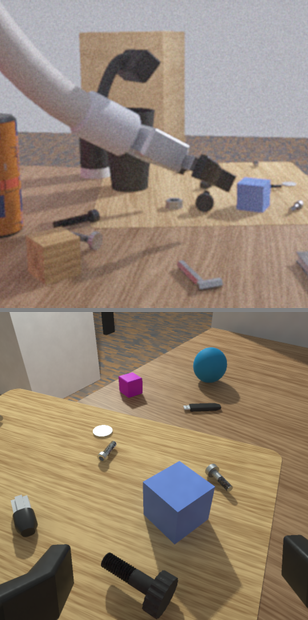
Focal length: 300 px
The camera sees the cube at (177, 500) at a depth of 7.4 inches.
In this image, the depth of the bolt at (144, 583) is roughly 6.5 inches.
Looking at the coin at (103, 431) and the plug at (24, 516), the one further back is the coin.
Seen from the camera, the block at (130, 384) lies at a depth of 13.7 inches.
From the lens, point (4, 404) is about 13.4 inches away.
